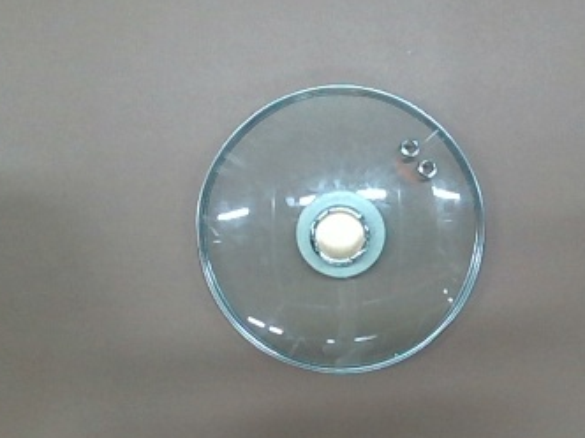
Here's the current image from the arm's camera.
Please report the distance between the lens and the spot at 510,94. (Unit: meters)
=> 0.557
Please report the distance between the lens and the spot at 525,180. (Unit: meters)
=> 0.559
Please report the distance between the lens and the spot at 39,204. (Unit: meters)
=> 0.590
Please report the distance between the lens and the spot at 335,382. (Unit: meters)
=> 0.578
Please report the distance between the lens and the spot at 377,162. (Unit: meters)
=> 0.566
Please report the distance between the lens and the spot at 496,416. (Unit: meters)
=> 0.569
